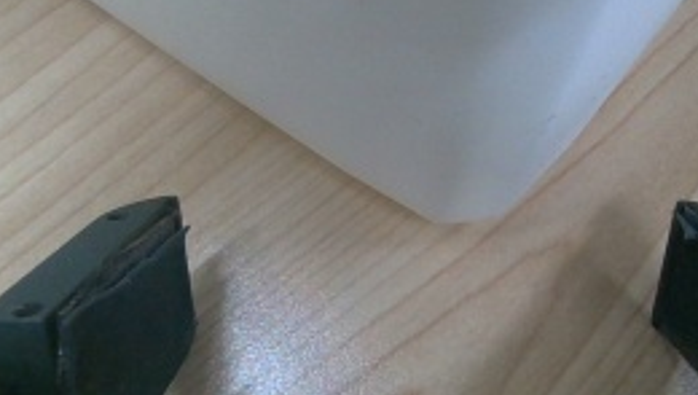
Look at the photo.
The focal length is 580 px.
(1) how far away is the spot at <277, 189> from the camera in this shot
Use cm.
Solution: About 12 centimeters.
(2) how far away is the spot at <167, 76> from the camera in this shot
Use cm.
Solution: About 13 centimeters.
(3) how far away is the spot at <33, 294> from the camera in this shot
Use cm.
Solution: About 7 centimeters.
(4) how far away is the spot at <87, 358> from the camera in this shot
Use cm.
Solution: About 7 centimeters.
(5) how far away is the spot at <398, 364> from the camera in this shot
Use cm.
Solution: About 10 centimeters.
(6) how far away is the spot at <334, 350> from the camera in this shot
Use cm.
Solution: About 10 centimeters.
